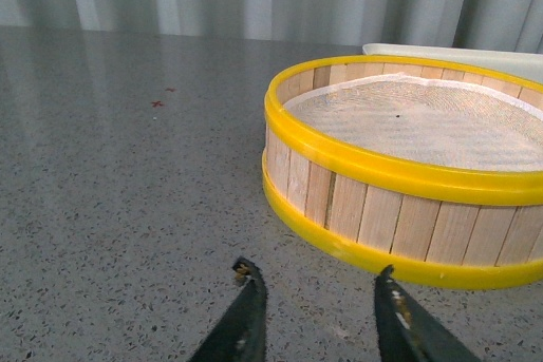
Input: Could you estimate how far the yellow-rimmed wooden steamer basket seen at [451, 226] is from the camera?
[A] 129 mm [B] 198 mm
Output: [B]
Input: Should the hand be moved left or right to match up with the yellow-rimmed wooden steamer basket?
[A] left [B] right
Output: [B]
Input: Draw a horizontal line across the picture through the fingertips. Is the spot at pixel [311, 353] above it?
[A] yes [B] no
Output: [B]
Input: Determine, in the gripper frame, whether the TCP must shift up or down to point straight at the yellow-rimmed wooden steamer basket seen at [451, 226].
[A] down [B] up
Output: [A]
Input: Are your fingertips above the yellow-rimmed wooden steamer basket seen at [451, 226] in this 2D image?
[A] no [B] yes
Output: [A]
